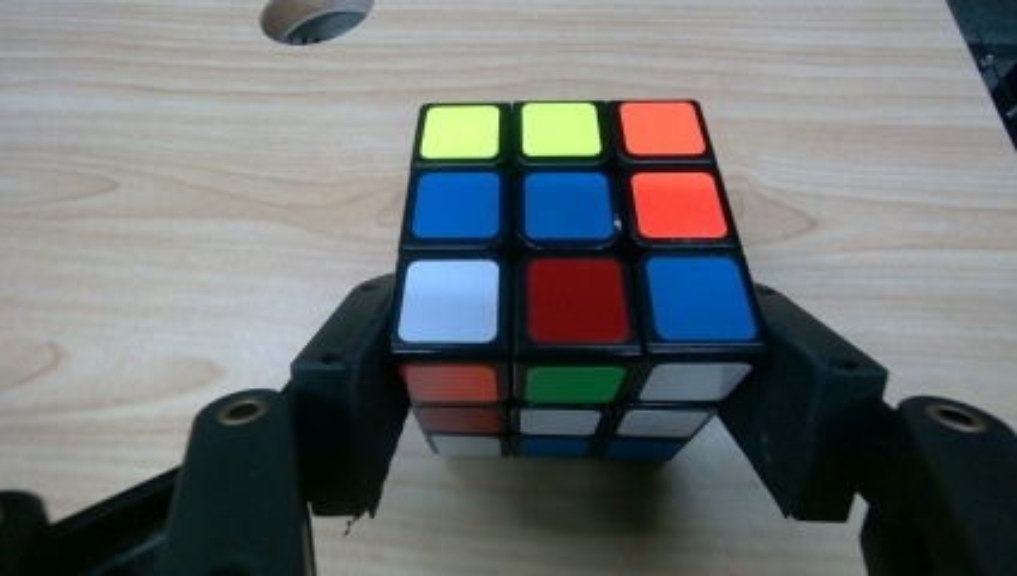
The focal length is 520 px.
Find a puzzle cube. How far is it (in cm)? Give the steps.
Pixel: (574, 222)
Opposite edges: (396, 280), (749, 280)
Size in pixels = 749 - 396 = 353 px
Actual size: about 5.0 cm
Distance from the camera = focal length * actual size / size in pixels = 520 * 5.0 / 353 = 7.4 cm
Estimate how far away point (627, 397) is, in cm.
8.0
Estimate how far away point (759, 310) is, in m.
0.07
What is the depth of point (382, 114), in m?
0.19
